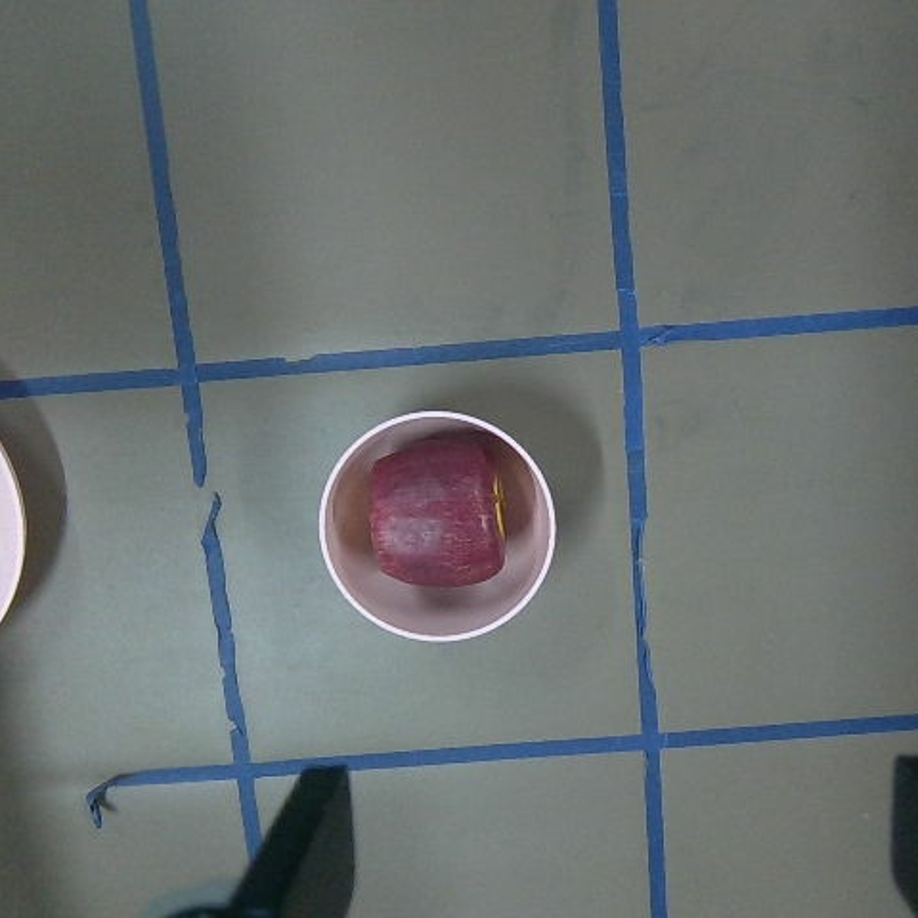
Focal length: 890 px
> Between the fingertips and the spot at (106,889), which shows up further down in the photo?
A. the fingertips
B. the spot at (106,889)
B
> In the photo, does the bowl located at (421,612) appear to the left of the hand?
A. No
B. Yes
B
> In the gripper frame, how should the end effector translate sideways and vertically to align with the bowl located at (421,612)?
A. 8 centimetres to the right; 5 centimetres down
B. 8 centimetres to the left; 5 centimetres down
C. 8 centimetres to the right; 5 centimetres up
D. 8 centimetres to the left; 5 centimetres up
B
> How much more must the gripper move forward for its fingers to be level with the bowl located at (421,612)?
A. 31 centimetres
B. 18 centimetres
A
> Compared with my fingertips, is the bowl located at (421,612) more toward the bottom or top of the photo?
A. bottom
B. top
B
